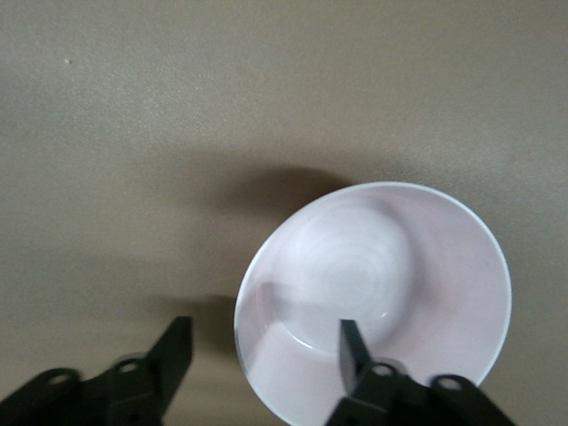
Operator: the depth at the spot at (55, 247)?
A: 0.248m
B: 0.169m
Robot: B
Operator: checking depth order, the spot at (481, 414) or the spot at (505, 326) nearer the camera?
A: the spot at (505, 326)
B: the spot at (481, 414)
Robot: B
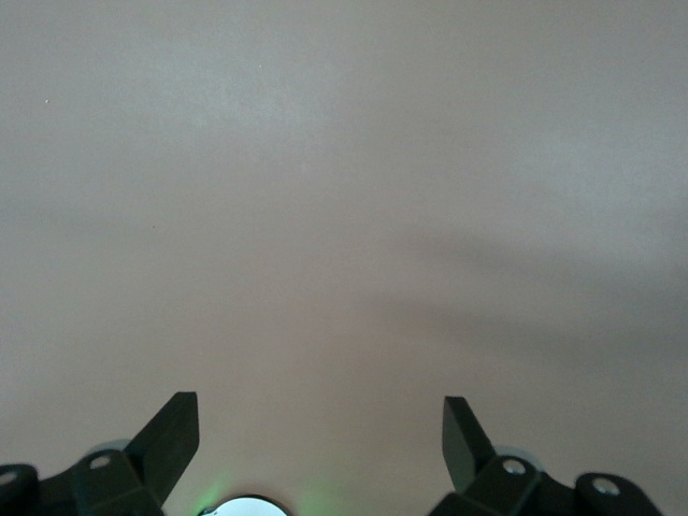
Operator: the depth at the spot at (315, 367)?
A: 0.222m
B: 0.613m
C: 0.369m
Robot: B
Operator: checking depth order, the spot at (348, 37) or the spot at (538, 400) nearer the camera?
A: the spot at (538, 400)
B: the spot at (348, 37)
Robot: B
